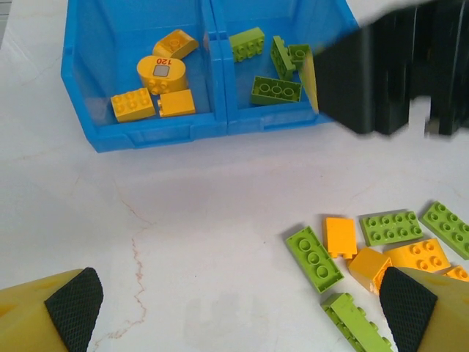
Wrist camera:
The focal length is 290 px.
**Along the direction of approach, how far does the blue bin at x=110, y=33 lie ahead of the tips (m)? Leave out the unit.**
0.383

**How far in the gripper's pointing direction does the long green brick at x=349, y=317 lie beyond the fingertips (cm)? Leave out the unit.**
11.4

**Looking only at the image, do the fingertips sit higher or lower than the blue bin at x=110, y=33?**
lower

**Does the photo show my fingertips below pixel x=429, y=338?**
no

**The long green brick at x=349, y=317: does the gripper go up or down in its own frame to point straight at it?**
down

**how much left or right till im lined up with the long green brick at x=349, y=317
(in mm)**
104 right

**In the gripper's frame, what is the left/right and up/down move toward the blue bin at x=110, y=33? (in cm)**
18.2 left / 7.8 up

